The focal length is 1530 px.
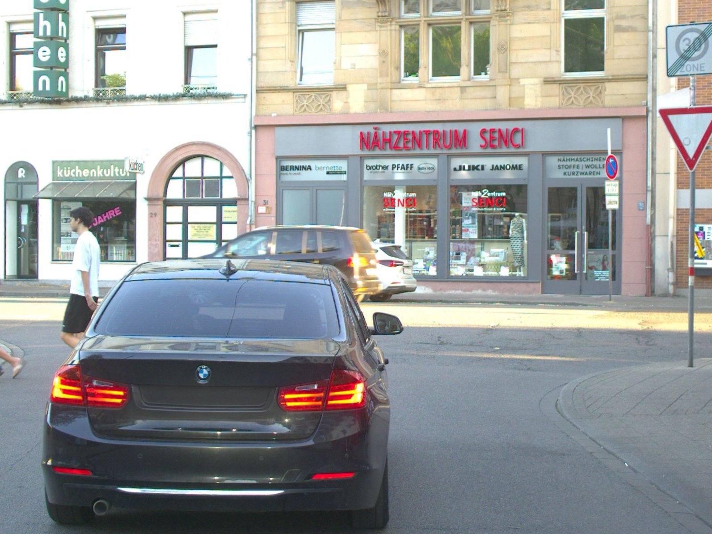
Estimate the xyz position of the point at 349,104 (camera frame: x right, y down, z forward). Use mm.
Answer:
(-167, -4249, 40315)

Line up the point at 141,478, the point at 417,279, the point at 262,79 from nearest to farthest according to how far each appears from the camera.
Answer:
the point at 141,478, the point at 417,279, the point at 262,79

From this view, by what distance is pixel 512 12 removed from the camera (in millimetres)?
38507

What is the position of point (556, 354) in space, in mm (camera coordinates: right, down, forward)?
(2594, 1125, 19837)

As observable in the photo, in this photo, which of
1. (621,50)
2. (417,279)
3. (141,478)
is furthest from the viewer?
(621,50)

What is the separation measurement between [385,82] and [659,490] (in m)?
30.8

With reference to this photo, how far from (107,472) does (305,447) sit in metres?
0.92

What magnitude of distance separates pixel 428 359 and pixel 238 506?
12083mm

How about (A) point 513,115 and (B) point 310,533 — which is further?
(A) point 513,115

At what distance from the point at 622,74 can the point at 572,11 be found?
2.06 meters

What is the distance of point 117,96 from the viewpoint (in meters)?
42.8

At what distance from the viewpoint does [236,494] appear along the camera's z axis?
7005 mm

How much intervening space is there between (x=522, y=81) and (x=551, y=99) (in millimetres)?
891

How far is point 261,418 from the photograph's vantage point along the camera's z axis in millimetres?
7103

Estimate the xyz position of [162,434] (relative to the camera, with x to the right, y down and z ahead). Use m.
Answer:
(-0.89, 0.77, 7.08)

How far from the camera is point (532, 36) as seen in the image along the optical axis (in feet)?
126

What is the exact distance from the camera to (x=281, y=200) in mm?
41070

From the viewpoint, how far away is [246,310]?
25.0 ft

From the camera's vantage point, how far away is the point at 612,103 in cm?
3782

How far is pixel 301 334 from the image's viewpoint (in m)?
7.56

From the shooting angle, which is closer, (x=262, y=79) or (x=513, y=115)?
(x=513, y=115)

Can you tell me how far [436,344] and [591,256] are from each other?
17734 mm
